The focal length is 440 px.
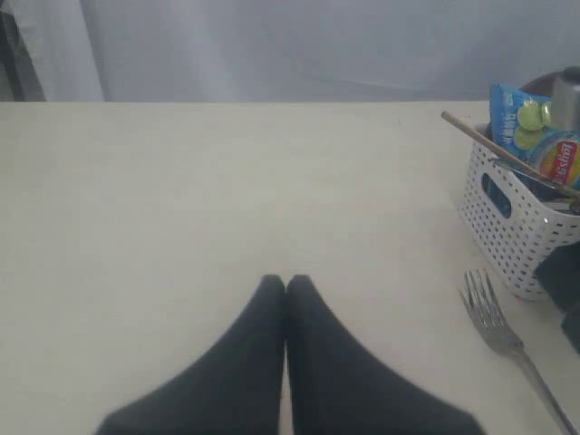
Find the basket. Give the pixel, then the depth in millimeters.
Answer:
[517,236], 351 millimeters

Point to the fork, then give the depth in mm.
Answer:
[493, 317], 346 mm

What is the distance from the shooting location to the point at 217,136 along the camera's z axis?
577mm

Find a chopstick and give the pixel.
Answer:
(478, 136)

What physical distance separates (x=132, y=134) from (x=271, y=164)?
0.615ft

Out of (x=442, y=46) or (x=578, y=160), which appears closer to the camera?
(x=578, y=160)

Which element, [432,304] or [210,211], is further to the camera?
[210,211]

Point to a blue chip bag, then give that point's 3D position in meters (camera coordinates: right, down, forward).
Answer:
(529, 135), at (0.202, -0.052, 0.378)

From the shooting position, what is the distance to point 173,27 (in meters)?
0.716

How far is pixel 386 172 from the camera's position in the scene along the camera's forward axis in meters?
0.521

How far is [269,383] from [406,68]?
801 millimetres

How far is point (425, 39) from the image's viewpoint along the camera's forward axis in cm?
76.6

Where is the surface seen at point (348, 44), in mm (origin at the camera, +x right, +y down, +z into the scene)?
(101, -258, 758)

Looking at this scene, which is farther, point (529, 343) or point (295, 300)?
point (529, 343)

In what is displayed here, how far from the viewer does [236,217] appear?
1.438 feet

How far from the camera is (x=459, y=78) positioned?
32.12 inches

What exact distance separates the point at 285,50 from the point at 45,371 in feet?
1.976

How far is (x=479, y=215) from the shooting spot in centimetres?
41.2

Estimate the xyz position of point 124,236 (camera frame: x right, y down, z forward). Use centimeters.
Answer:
(-14.9, 3.5, 40.8)

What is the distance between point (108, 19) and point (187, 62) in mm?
132

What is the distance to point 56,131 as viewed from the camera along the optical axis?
56.6 centimetres

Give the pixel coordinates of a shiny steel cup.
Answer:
[565, 91]
